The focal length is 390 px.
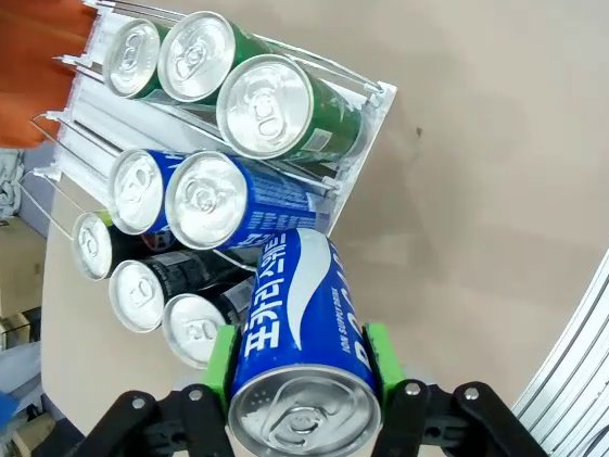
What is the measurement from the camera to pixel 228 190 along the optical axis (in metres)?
0.196

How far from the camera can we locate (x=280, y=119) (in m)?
0.182

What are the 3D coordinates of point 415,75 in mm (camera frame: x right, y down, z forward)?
(89, -122, 287)

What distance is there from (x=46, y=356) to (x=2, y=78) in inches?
17.72

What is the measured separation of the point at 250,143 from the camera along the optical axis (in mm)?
189

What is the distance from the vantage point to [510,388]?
292mm

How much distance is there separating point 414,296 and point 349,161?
0.408 feet

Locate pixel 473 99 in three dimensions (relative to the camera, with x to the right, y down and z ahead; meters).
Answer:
(0.133, -0.101, 0.274)

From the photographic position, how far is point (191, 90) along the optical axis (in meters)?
0.197

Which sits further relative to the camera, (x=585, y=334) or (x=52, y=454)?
(x=52, y=454)

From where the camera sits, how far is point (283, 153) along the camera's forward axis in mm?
187

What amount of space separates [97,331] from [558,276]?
0.535m

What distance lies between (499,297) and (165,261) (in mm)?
262

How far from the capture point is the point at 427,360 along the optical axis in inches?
12.49

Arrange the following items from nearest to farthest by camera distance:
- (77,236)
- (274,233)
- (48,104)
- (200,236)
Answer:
(200,236) → (274,233) → (77,236) → (48,104)

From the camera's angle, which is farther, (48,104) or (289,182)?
(48,104)

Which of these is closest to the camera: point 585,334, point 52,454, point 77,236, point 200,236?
point 200,236

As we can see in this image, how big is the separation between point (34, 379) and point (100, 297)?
175.2cm

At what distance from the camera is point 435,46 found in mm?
277

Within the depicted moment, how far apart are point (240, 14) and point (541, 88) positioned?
10.85 inches

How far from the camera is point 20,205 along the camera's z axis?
1.915 metres

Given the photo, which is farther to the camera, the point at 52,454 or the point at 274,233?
the point at 52,454

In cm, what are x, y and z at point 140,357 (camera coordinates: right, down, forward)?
(-20.5, 16.2, 44.1)
